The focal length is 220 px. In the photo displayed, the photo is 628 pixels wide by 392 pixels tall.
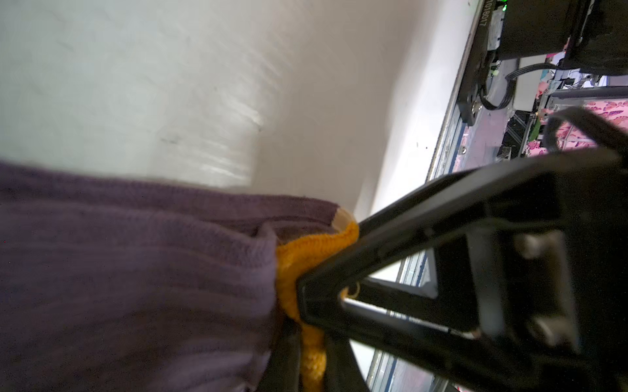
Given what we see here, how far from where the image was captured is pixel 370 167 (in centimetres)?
13.9

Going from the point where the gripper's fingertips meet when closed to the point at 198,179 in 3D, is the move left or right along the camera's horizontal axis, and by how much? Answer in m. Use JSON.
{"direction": "left", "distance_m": 0.035}

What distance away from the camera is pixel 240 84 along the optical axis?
0.229ft

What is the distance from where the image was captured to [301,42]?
0.272 feet

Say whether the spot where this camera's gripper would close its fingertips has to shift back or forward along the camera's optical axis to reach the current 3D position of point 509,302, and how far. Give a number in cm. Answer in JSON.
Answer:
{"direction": "back", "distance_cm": 3.3}

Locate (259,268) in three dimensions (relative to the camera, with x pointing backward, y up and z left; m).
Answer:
(-0.075, -0.023, 0.019)

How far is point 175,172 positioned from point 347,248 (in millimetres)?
59

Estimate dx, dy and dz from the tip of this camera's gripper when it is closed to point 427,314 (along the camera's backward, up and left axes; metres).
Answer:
(-0.006, 0.000, -0.053)

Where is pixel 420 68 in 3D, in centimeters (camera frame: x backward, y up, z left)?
(-16.2, 8.8, -7.9)

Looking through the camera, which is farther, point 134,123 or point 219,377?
point 219,377

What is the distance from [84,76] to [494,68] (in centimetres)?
36.7

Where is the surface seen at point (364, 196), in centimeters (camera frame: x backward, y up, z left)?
(-14.2, 0.0, -3.3)

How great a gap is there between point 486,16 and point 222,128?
30.7 centimetres

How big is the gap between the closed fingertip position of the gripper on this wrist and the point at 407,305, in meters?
0.04

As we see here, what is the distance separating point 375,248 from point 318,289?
2.5 cm

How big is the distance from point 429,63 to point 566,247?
16.4cm

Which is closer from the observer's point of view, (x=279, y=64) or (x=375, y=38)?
(x=279, y=64)

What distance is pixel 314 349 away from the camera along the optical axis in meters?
0.08

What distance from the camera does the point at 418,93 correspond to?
0.550 ft

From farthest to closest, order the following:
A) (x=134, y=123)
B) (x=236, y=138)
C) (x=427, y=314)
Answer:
(x=427, y=314) > (x=236, y=138) > (x=134, y=123)

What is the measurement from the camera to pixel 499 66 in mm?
283

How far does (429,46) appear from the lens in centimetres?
16.4

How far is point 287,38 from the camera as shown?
0.08 m

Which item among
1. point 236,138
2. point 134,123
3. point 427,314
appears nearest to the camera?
point 134,123

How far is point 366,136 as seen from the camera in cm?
12.9

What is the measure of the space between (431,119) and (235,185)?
0.19 meters
